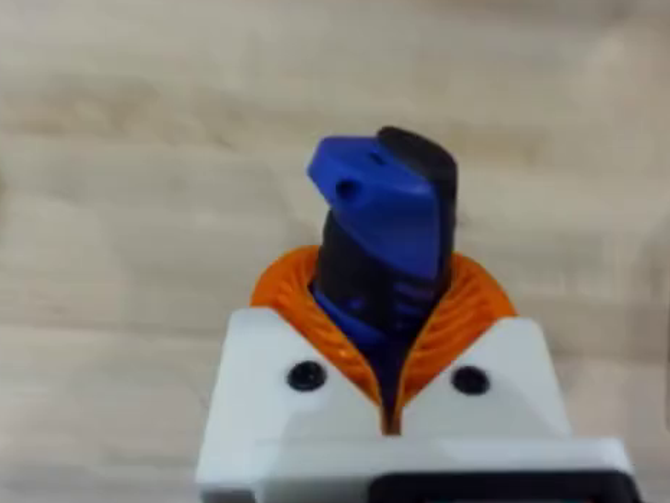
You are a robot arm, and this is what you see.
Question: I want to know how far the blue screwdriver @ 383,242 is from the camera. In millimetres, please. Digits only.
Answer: 165

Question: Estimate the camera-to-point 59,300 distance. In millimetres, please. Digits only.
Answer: 397

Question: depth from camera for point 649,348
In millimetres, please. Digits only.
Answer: 395

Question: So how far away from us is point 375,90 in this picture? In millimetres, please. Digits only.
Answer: 411

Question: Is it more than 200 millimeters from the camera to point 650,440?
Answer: yes

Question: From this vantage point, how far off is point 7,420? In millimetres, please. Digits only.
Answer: 389

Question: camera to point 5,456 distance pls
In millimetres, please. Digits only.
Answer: 386

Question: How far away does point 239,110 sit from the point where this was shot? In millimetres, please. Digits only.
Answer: 409

